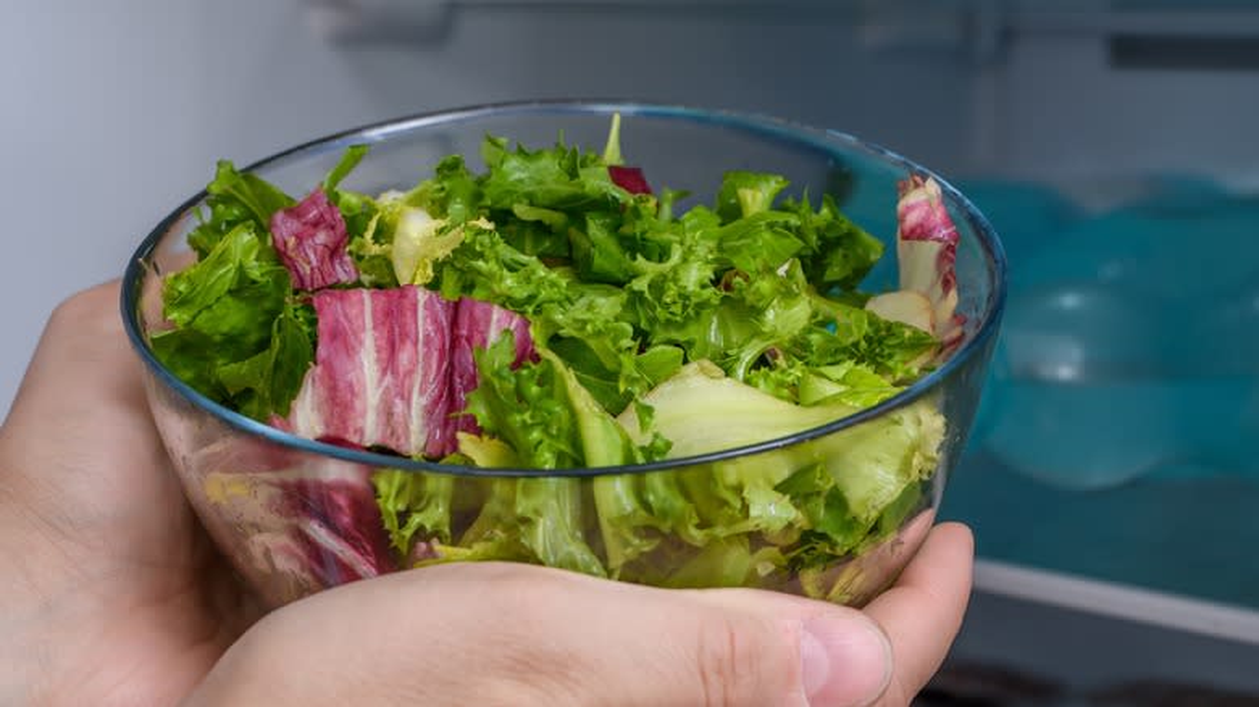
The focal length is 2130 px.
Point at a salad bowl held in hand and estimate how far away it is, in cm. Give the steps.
Location: (568, 347)
Edge pixels: (136, 347), (988, 347)
Size in the image = 988 - 136 = 852 px
Real size ≈ 17.3 cm
Depth = focal length * real size / size in the image = 2130 * 17.3 / 852 = 43.2 cm
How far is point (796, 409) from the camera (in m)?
0.411
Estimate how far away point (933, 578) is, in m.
0.456
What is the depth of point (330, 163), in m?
0.519
